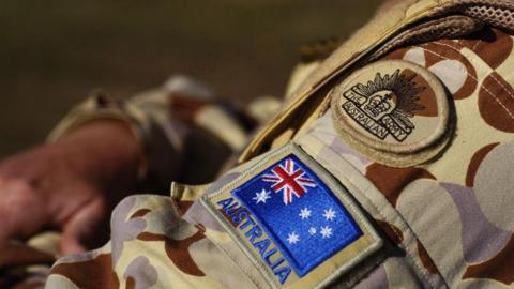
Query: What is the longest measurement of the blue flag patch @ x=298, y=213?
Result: Around 6.5 centimetres long.
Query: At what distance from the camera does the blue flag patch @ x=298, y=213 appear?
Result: Looks like 80.4 centimetres.
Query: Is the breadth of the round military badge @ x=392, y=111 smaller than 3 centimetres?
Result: nope
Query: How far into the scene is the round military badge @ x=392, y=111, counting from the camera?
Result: Somewhere near 82.1 centimetres.
